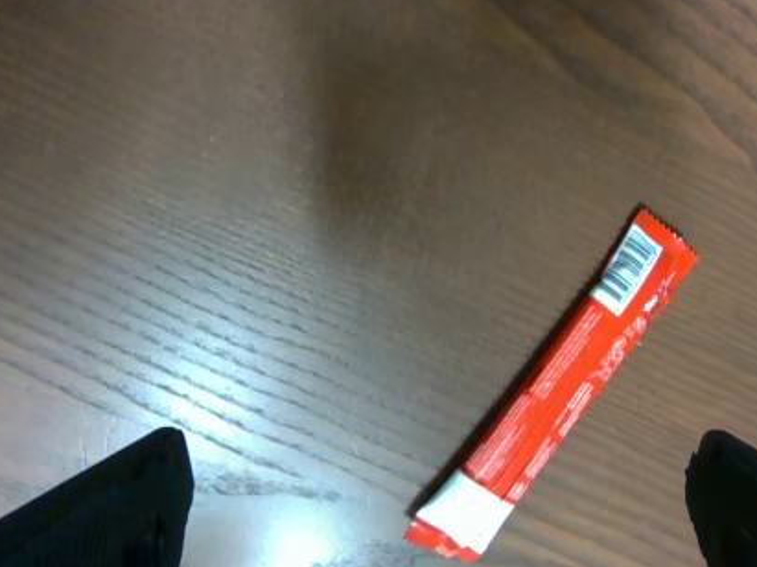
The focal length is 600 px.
Which would be the incorrect pick if the instruction was 'take the one on the left in this view', the barcode or the red packet at (457, 521)?
Answer: the barcode
Which of the barcode or the red packet at (457, 521) does not have the other one to its right, from the camera's view?
Answer: the barcode
